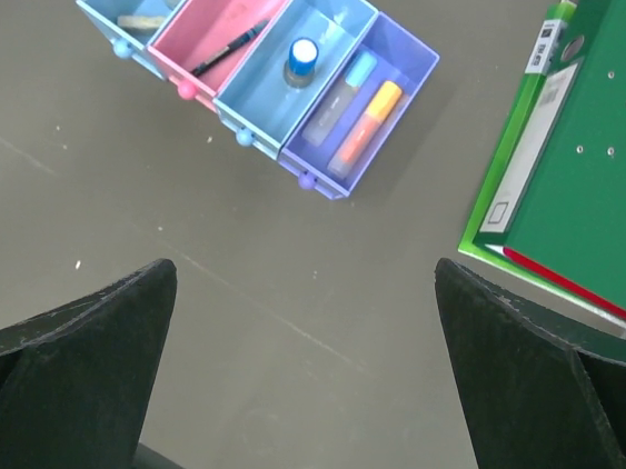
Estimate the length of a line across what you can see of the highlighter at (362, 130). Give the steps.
Real span: about 11.6 cm
Edges: (334, 173), (395, 84)
Span in pixels = sqrt((395 - 334)^2 + (173 - 84)^2) = 108 px
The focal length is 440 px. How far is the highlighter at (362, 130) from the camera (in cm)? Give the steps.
Depth = focal length * real span / span in pixels = 440 * 11.6 / 108 = 47.3 cm
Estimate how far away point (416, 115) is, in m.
0.49
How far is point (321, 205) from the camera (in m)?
0.47
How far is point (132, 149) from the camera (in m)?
0.46
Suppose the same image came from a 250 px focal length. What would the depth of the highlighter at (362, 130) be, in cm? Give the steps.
Depth = focal length * real span / span in pixels = 250 * 11.6 / 108 = 26.9 cm
